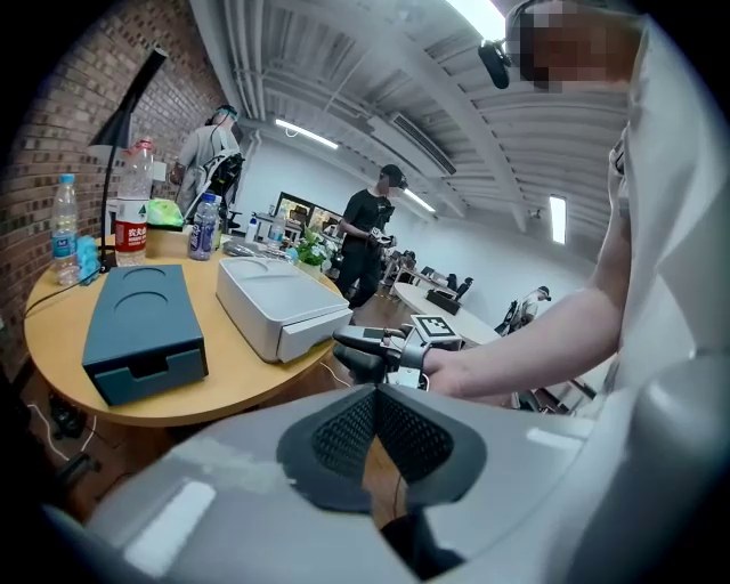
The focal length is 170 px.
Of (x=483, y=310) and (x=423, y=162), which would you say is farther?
(x=483, y=310)

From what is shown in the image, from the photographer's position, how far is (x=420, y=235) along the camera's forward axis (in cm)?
484.2

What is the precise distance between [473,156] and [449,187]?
1304mm

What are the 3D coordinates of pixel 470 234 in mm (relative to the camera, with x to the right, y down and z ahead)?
(2526, -1512, 3717)

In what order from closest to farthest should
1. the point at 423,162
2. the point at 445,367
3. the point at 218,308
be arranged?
1. the point at 445,367
2. the point at 218,308
3. the point at 423,162

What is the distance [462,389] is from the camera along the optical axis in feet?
0.590

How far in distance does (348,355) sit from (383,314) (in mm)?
2513

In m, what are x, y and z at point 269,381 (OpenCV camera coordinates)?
(-0.145, 0.127, 0.222)

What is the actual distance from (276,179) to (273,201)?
52.2 centimetres

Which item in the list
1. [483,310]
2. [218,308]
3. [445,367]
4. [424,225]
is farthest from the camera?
[424,225]

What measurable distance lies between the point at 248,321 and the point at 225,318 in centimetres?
9.1

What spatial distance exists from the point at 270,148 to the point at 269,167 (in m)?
0.439

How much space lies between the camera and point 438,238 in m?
4.396

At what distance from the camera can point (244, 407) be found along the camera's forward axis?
18.1 cm

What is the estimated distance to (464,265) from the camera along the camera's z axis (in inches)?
148.62

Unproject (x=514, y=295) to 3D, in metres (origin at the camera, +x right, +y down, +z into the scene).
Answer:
(2.960, -0.005, 2.837)

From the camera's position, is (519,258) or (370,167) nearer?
(519,258)

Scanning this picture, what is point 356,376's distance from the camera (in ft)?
0.861

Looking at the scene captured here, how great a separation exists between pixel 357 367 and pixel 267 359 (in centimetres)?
14.6

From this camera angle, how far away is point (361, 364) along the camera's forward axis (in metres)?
0.250

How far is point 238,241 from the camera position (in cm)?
64.6

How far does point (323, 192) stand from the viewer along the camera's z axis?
388.4cm

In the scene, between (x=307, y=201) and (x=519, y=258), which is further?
(x=307, y=201)
